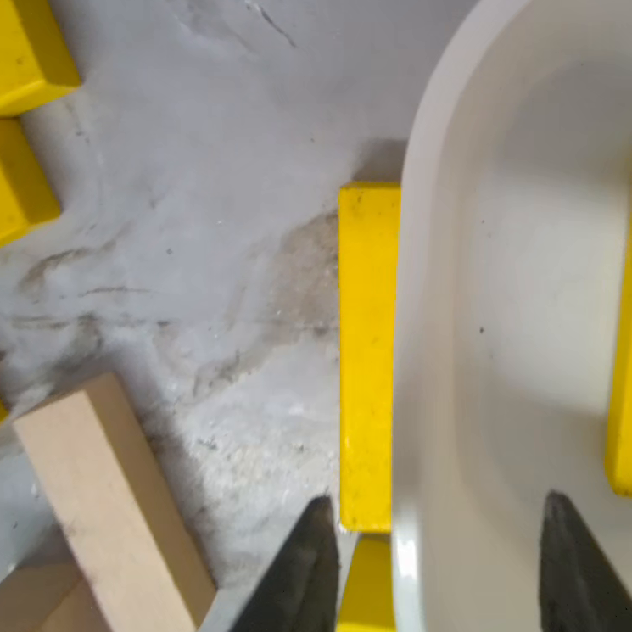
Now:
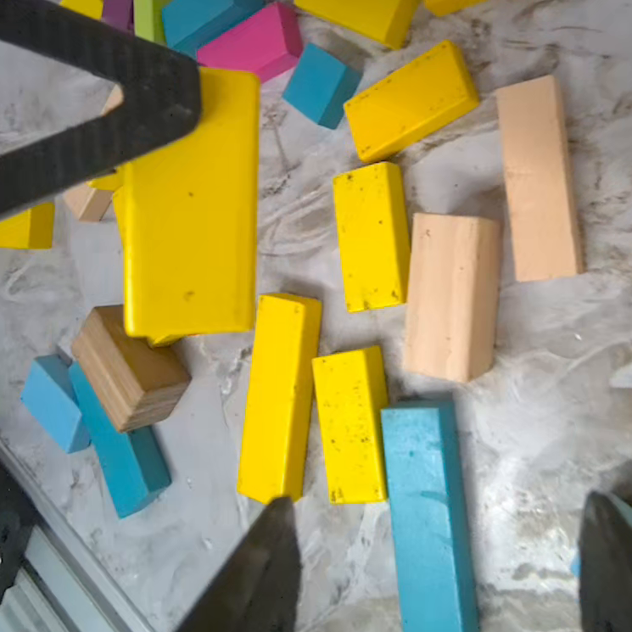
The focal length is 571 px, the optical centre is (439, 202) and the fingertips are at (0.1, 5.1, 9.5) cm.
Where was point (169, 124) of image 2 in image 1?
out of view
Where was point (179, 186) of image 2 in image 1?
out of view
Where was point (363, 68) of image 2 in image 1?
out of view
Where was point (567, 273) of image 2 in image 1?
out of view
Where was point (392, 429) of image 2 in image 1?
out of view
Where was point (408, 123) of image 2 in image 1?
out of view
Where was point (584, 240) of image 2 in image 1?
[204, 560]
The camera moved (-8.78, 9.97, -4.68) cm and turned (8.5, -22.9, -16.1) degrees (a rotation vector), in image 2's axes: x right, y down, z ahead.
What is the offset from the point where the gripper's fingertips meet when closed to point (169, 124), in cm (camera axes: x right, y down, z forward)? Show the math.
Same point in image 1: out of view, so can't triangulate
Depth by eye ~ 12.1 cm
Right of the camera ~ -5.7 cm
Down from the camera ~ -1.5 cm
From the fingertips = (right, down, depth) - fingertips = (-5.7, -1.5, 12.1) - (0.1, 5.1, 9.5) = (-5.8, -6.6, 2.6) cm
Between the fingers? no
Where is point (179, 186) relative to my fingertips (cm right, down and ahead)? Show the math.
Same point in image 1: out of view, so can't triangulate
Depth by eye ~ 12.6 cm
Right of the camera = (x - centre x) * depth / focal length = (179 - 439) * 12.6 / 571 = -5.7 cm
Down from the camera = (y - centre y) * depth / focal length = (186 - 202) * 12.6 / 571 = -0.4 cm
From the fingertips = (right, down, depth) - fingertips = (-5.7, -0.4, 12.6) - (0.1, 5.1, 9.5) = (-5.8, -5.5, 3.1) cm
Between the fingers? no
